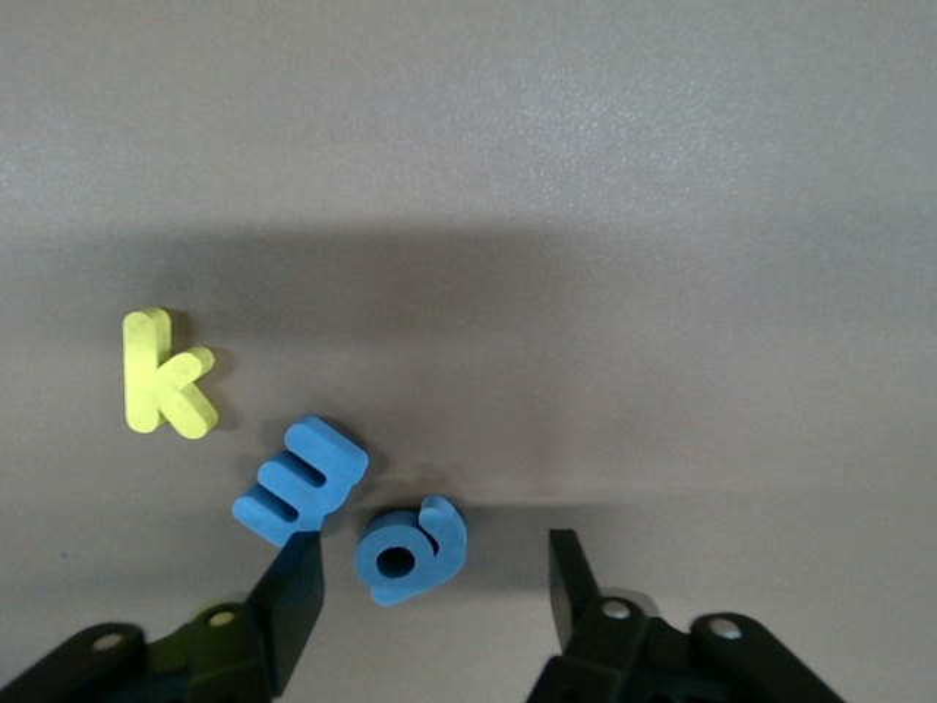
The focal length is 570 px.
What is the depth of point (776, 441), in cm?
15.7
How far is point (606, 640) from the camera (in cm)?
10.4
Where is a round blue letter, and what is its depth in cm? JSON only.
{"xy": [412, 549], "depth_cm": 15.8}
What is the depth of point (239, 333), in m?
0.153
